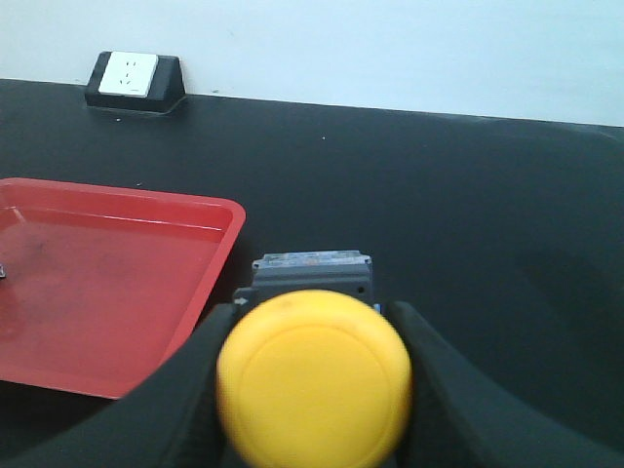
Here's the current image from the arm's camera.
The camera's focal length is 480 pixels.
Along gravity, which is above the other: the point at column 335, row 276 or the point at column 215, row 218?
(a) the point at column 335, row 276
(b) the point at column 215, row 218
(a)
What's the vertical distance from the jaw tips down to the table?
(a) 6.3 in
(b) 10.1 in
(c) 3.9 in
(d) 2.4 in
(b)
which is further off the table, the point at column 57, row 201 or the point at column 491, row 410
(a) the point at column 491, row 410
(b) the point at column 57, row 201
(a)
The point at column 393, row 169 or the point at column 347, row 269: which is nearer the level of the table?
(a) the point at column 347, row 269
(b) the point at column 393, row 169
(b)
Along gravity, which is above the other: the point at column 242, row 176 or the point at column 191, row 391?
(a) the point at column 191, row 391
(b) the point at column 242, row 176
(a)
